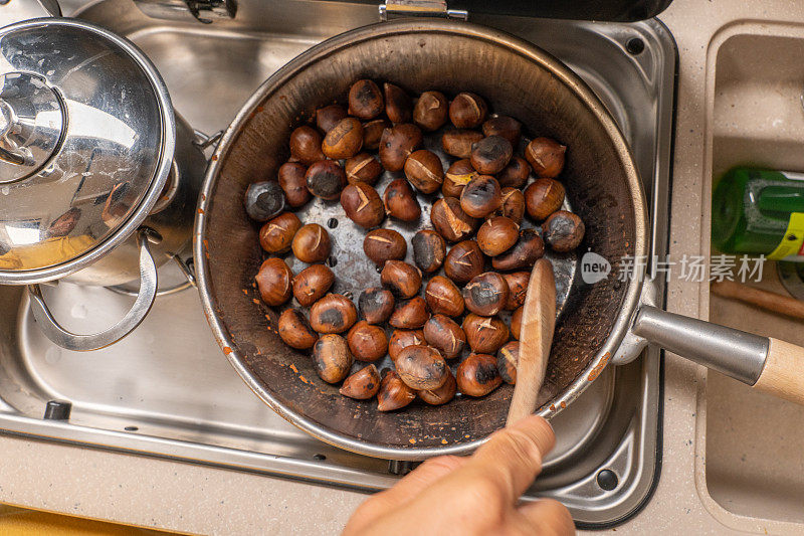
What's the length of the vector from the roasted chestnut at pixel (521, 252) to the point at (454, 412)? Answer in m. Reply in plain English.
The segment joining the roasted chestnut at pixel (521, 252) and the point at (454, 412) has a length of 0.114m.
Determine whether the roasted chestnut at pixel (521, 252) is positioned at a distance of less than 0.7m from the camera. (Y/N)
Y
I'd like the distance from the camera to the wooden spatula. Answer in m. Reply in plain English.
Along the camera's viewing axis, the wooden spatula is 0.384m out.
